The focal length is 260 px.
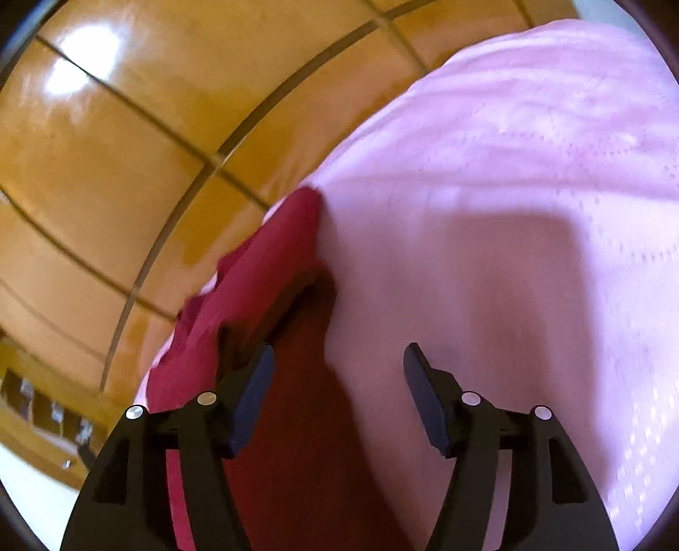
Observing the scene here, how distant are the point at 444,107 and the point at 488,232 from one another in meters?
0.203

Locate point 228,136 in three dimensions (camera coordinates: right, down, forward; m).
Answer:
(-0.179, -0.237, 0.346)

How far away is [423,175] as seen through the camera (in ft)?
0.619

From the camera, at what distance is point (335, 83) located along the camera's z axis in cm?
32.4

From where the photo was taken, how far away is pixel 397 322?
141 millimetres

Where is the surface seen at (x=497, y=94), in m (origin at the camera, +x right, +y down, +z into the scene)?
(0.168, -0.201, 0.184)

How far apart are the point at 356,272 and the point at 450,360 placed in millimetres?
91

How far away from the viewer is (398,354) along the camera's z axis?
5.12 inches

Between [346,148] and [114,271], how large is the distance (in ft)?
1.840

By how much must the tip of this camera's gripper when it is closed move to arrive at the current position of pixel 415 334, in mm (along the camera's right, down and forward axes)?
(38, -10, 1)

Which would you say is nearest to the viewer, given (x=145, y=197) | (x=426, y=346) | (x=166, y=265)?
(x=426, y=346)

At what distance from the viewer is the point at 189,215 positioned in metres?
0.416

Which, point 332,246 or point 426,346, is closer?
point 426,346

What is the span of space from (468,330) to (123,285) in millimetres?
673

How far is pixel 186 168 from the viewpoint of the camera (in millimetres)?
358

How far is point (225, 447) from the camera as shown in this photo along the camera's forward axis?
6.1 centimetres

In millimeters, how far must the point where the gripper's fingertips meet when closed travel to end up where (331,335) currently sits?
38

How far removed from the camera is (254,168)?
0.394m

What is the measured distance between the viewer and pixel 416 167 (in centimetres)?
20.0

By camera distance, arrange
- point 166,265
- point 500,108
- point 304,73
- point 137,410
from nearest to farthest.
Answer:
point 137,410
point 500,108
point 304,73
point 166,265

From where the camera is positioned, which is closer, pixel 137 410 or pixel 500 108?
pixel 137 410

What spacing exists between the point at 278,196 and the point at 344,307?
335 mm

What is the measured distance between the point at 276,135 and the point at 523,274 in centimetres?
40.0

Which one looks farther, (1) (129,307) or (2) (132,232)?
(1) (129,307)

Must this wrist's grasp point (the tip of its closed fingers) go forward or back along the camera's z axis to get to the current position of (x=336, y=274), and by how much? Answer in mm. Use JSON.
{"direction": "forward", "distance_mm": 63}

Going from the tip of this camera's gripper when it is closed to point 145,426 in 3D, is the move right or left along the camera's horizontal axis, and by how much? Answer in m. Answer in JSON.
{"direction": "left", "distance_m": 0.063}

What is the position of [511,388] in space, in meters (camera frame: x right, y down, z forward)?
(0.072, 0.044, 0.085)
